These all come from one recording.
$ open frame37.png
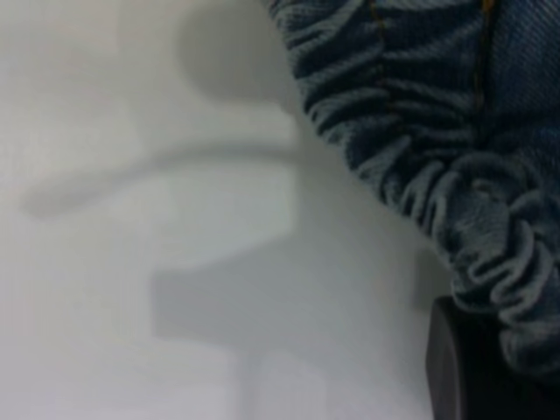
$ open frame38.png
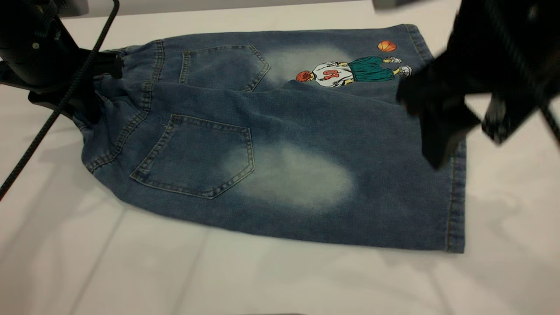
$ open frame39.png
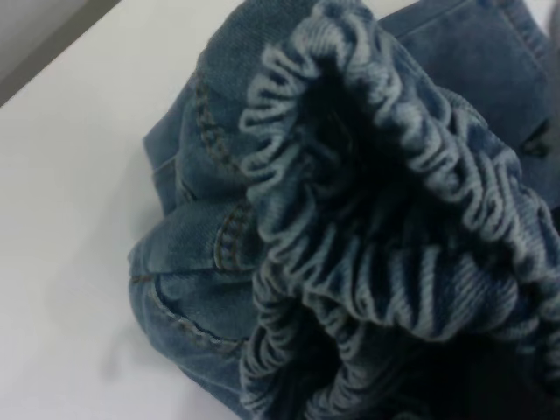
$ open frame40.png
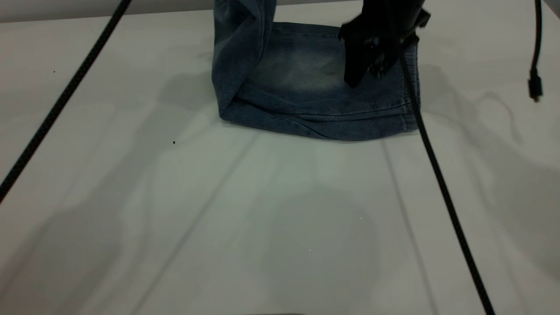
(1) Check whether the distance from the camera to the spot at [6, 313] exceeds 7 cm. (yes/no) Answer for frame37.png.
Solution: yes
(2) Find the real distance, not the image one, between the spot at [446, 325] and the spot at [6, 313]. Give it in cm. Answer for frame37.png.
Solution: The direct distance between the spot at [446, 325] and the spot at [6, 313] works out to 13.5 cm.
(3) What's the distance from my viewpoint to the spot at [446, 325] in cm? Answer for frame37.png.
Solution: In camera coordinates, the spot at [446, 325] has a depth of 11.6 cm.
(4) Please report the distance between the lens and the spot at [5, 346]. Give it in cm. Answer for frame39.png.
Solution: The spot at [5, 346] lies at roughly 28.6 cm from the camera.
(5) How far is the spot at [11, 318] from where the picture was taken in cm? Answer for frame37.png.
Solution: Seen from the camera, the spot at [11, 318] lies at a depth of 17.2 cm.
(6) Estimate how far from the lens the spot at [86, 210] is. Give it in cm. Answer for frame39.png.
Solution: By my estimate, the spot at [86, 210] is 30.9 cm from the camera.
